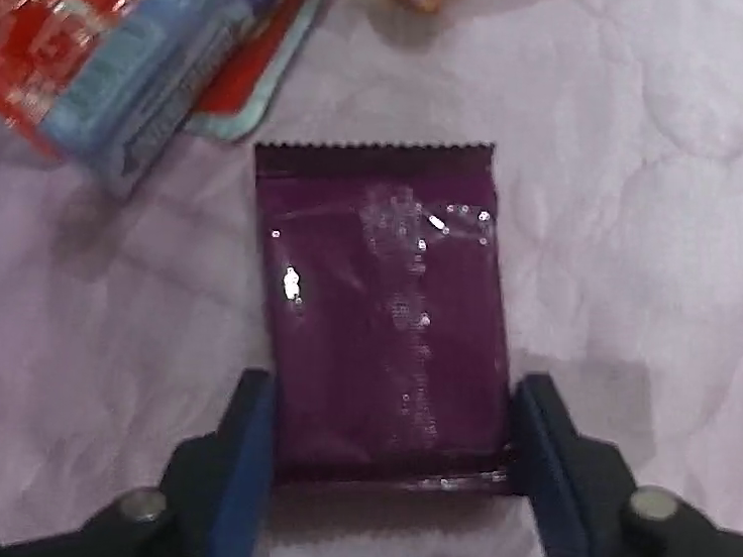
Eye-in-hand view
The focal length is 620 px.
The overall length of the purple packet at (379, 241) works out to 0.067 m.
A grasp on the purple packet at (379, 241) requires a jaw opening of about 0.045 m.
